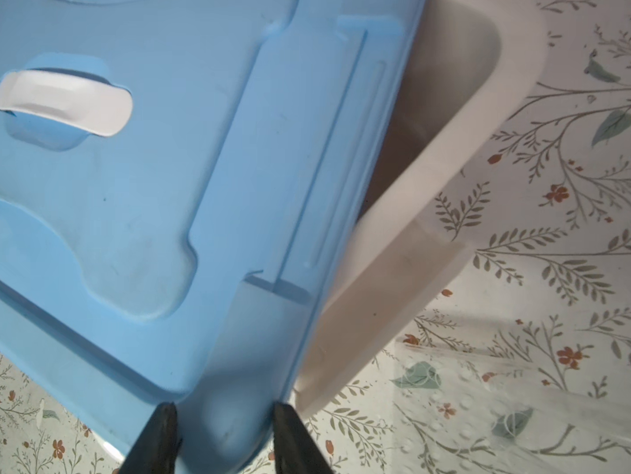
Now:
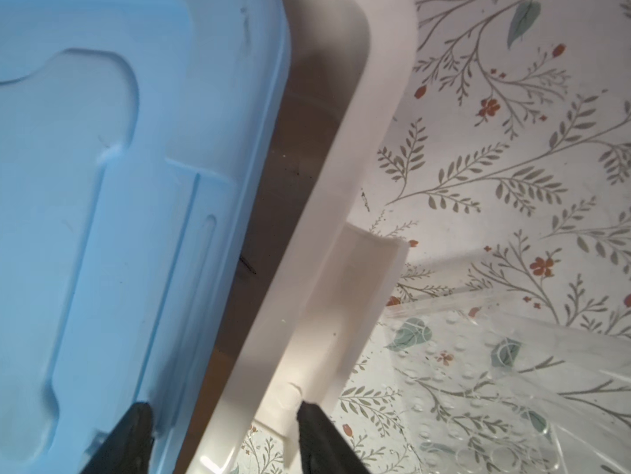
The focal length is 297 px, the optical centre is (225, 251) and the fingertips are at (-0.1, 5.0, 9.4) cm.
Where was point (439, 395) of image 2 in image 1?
[431, 445]
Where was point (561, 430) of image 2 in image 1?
out of view
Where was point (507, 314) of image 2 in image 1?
[523, 389]
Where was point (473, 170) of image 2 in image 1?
[526, 245]
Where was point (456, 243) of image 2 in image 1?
[490, 306]
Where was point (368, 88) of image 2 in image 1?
[486, 95]
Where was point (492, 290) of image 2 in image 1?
[513, 362]
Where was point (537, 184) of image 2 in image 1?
[585, 278]
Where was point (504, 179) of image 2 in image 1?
[554, 263]
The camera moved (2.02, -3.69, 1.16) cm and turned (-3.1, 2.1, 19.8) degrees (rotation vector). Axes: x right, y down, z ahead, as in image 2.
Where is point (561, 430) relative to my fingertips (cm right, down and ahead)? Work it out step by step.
Same point in image 1: out of view, so can't triangulate
Estimated depth ≈ 20.0 cm
Right of the camera ≈ 22.7 cm
Down from the camera ≈ 11.3 cm
Offset = (right, down, depth) − fingertips = (22.7, 11.3, 20.0) − (-0.1, 5.0, 9.4) = (22.8, 6.3, 10.6) cm
Between the fingers? no
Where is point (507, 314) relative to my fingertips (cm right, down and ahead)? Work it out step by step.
Same point in image 1: (523, 389)
Lens distortion: small, but non-square pixels can throw off triangulation
Estimated depth ≈ 21.2 cm
Right of the camera ≈ 20.2 cm
Down from the camera ≈ 4.2 cm
Offset = (right, down, depth) − fingertips = (20.2, 4.2, 21.2) − (-0.1, 5.0, 9.4) = (20.3, -0.8, 11.8) cm
Between the fingers? no
